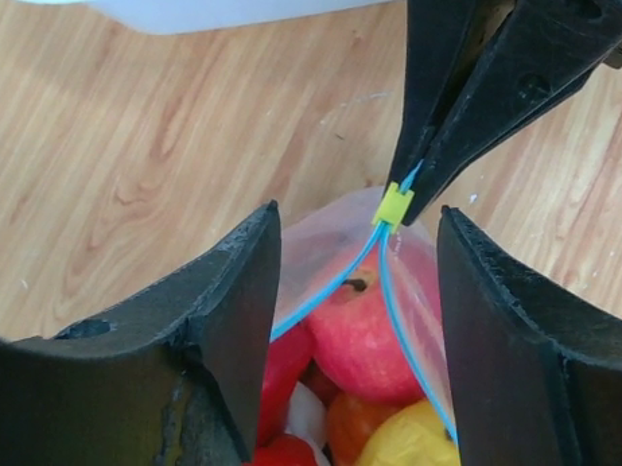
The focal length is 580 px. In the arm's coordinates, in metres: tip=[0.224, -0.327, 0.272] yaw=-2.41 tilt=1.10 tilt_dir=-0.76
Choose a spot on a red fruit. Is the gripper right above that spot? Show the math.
Red fruit: pixel (288, 352)
Spot straight below the gripper: (418, 248)
Offset right in the picture ≈ -0.054 m
Offset up in the picture ≈ -0.053 m
Picture right, in the arm's axes = (cos(yaw), sin(yaw)) = (cos(-2.41), sin(-2.41)) = (-0.744, -0.668)
Picture up, in the arm's axes = (-sin(yaw), cos(yaw)) = (0.668, -0.744)
Move = offset right × picture right + offset up × picture up = -0.054 × (-0.744, -0.668) + (-0.053) × (0.668, -0.744) = (0.005, 0.076) m
Goal = tip + move = (0.224, -0.327) + (0.005, 0.076) = (0.229, -0.251) m
Distance to move = √(0.005² + 0.076²) = 0.076 m
Lined up (within 0.02 m)? 0.076 ≥ 0.02, so no
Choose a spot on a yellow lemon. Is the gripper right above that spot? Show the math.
Yellow lemon: pixel (411, 442)
Spot straight below the gripper: (418, 248)
Offset right in the picture ≈ 0.006 m
Offset up in the picture ≈ -0.083 m
Picture right, in the arm's axes = (cos(yaw), sin(yaw)) = (cos(-2.41), sin(-2.41)) = (-0.744, -0.668)
Picture up, in the arm's axes = (-sin(yaw), cos(yaw)) = (0.668, -0.744)
Move = offset right × picture right + offset up × picture up = 0.006 × (-0.744, -0.668) + (-0.083) × (0.668, -0.744) = (-0.060, 0.058) m
Goal = tip + move = (0.224, -0.327) + (-0.060, 0.058) = (0.164, -0.269) m
Distance to move = √((-0.060)² + 0.058²) = 0.083 m
Lined up (within 0.02 m)? 0.083 ≥ 0.02, so no
